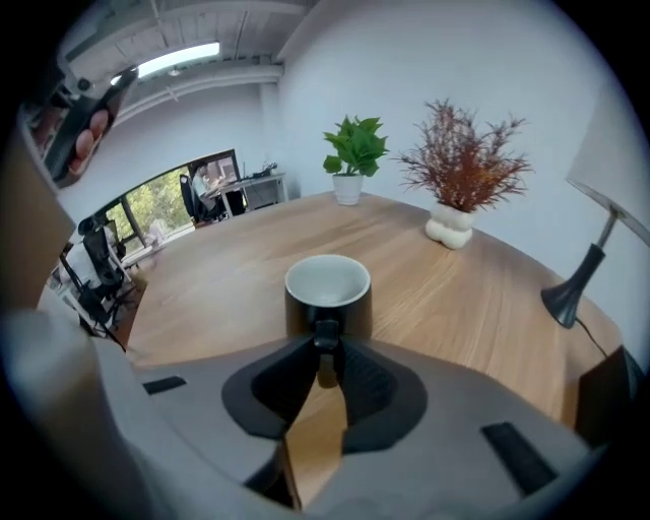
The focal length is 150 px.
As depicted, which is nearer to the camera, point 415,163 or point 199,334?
point 199,334

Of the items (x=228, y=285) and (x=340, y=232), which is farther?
(x=340, y=232)

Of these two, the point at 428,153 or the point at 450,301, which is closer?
the point at 450,301

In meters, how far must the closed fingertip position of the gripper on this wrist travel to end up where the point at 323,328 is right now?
0.005

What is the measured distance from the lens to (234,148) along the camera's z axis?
237.0cm

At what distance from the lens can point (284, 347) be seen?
0.264ft

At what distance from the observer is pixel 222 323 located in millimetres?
173

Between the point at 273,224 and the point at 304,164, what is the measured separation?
206.9cm

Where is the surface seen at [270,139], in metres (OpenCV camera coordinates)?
(-1.123, -2.382, 2.508)

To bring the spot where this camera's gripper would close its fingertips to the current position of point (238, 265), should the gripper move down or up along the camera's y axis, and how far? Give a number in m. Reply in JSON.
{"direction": "up", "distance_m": 0.039}

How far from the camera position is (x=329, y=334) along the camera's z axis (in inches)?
4.05

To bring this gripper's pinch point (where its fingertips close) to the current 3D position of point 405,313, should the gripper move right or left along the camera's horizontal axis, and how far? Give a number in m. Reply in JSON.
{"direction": "right", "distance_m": 0.105}

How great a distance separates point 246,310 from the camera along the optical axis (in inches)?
7.51

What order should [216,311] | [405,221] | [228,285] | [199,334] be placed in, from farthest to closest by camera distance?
[405,221] > [228,285] > [216,311] > [199,334]

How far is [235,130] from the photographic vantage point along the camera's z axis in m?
2.17

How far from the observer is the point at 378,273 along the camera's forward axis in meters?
0.23

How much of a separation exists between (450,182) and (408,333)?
10.44 inches

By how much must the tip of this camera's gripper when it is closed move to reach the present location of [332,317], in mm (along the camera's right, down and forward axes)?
(12, -8, 6)

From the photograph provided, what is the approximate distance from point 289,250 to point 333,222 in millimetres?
155

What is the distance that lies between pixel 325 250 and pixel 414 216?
1.011 ft

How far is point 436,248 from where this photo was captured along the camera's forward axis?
27.7 cm

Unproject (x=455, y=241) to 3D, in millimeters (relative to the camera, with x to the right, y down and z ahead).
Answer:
(257, -34, 251)

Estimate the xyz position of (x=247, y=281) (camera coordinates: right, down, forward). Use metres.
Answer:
(-0.133, 0.039, 0.237)

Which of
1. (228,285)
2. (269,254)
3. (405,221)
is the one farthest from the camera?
(405,221)

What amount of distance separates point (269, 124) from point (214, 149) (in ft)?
3.85

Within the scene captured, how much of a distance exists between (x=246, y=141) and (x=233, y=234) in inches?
130.32

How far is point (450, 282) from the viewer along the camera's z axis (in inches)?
7.89
